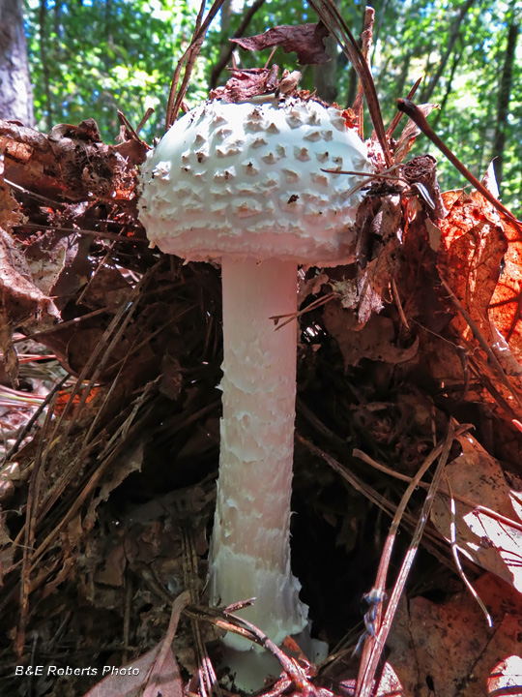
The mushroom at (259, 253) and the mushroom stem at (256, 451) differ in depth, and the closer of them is the mushroom.
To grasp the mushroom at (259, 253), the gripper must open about 2 inches.
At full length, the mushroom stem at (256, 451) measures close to 4 inches.
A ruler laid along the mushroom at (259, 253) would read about 5 inches.
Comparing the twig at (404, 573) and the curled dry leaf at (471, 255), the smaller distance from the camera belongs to the twig.
